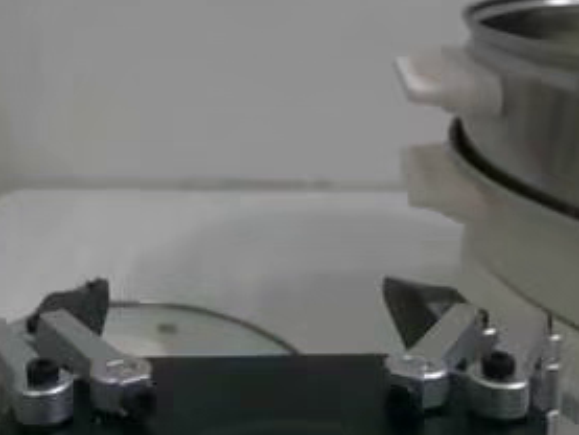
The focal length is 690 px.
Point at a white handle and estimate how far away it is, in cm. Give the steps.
Location: (446, 82)
Edges: (402, 81), (500, 81)
Size in the image = 500 - 402 = 98 px
Physical size ≈ 4.7 cm
Distance from the camera = focal length * physical size / size in the image = 690 * 4.7 / 98 = 33.1 cm
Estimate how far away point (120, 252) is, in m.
0.59
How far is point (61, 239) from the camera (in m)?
0.62
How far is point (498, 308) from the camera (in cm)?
35.7
